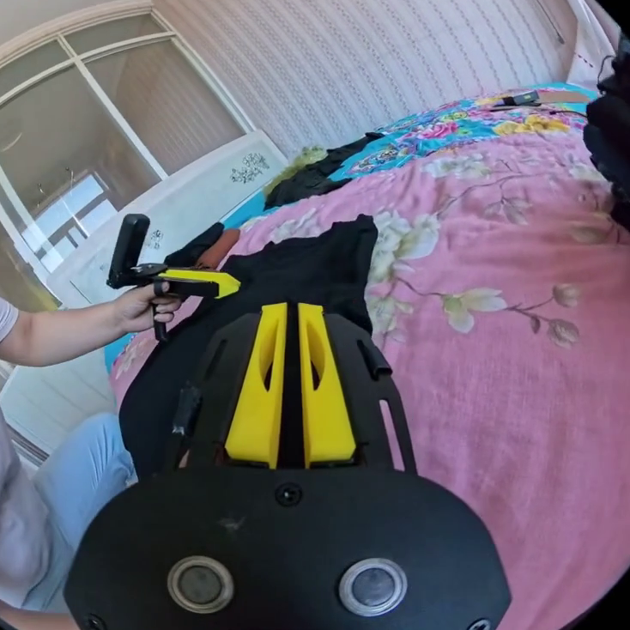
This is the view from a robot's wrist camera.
Depth of pixel <475, 439> from the viewer?
=> around 12.1 cm
Depth of pixel <274, 105> from the viewer?
=> around 149.7 cm
Depth of pixel <146, 497> from the viewer?
=> around 3.8 cm
